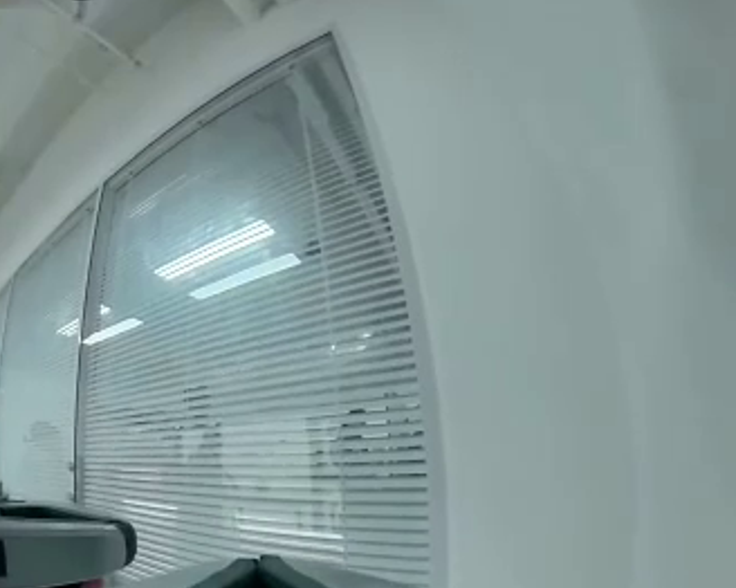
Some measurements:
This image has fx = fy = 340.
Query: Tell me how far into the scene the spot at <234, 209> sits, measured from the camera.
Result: 36.7 in
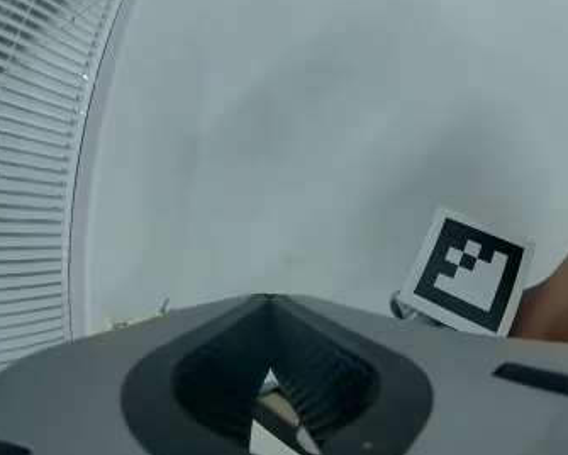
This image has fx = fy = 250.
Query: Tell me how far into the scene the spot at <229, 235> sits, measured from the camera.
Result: 24.9 in
